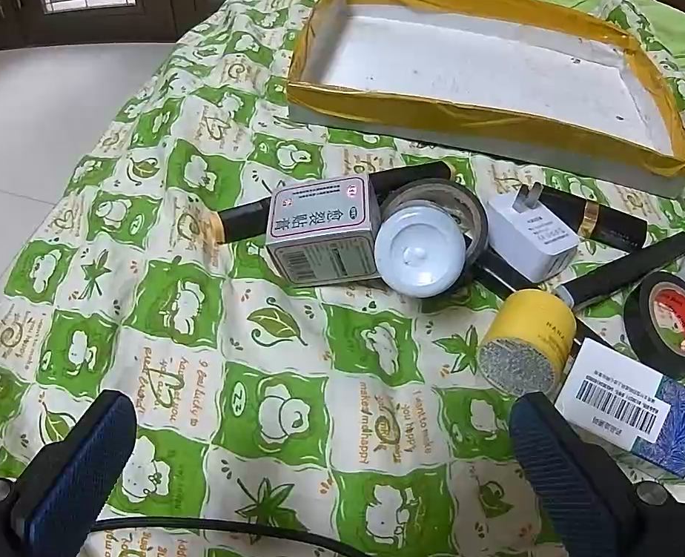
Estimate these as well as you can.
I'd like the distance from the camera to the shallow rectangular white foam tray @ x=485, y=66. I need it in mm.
346

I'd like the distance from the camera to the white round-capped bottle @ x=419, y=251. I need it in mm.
164

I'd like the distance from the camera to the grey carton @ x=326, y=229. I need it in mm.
185

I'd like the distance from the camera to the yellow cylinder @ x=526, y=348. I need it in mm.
174

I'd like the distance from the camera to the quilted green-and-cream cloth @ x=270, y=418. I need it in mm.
173

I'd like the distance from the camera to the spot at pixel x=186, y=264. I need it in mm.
201

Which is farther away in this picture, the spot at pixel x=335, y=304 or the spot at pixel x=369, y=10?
spot at pixel x=369, y=10

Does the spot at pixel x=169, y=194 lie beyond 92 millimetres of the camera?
yes

